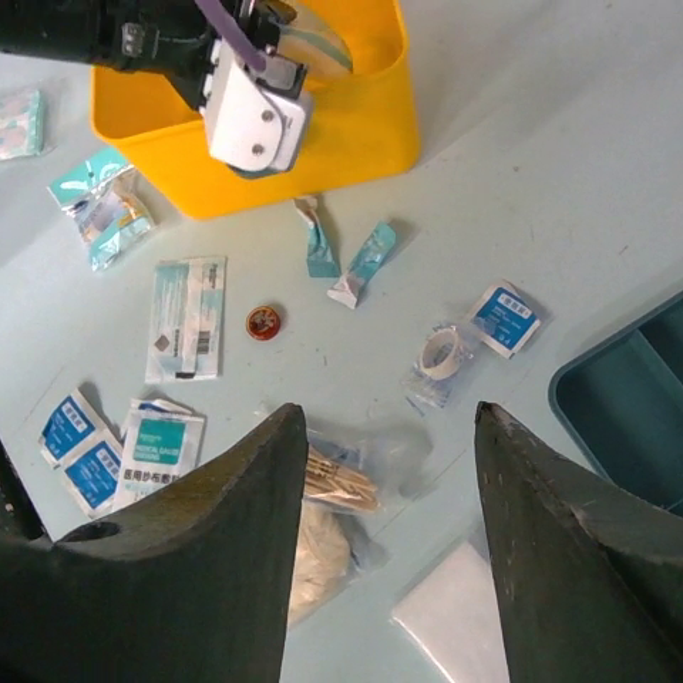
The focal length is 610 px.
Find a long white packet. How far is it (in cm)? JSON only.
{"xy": [185, 318], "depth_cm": 48.6}
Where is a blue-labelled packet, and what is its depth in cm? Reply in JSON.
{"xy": [507, 318], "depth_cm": 44.2}
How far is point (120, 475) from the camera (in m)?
0.453
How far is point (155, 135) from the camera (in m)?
0.395
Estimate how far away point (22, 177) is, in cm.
55.6
